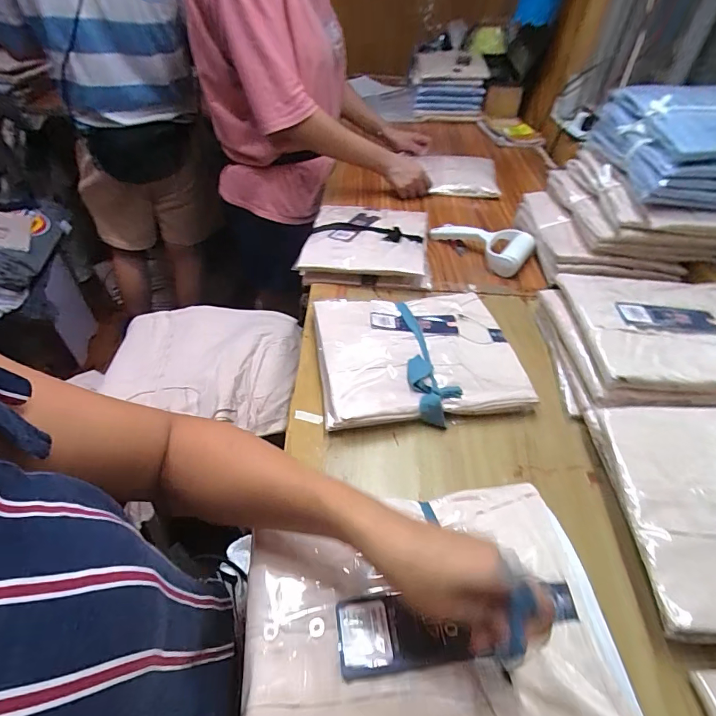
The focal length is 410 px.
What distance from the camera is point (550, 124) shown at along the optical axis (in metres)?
1.28

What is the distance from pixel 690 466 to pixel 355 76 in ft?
5.67

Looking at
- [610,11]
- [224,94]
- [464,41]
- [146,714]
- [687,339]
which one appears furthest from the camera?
[464,41]

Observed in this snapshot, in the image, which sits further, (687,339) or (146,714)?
(687,339)

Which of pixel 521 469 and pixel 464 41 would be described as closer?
pixel 521 469

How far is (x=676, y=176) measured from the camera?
56.7cm

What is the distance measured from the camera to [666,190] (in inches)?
22.99

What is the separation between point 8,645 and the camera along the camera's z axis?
0.15m

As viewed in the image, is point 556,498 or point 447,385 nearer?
point 556,498

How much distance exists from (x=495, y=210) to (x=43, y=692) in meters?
1.09

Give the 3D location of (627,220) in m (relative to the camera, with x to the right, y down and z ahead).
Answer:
(0.410, -0.209, 0.631)

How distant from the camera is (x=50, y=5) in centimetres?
92.2

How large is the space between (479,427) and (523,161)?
3.306ft

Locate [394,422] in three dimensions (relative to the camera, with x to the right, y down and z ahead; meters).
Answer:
(0.044, 0.077, 0.497)

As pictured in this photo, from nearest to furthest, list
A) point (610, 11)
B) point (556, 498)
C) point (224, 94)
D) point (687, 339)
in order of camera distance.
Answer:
point (556, 498), point (687, 339), point (224, 94), point (610, 11)

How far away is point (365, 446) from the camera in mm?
478

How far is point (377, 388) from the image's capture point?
497mm

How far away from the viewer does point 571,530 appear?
1.401ft

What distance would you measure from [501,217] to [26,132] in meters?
1.86

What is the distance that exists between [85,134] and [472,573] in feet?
4.64

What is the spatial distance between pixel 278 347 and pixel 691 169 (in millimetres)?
727

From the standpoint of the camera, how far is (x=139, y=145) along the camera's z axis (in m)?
1.16

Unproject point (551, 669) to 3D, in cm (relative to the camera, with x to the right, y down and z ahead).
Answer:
(13.1, 21.0, 28.0)
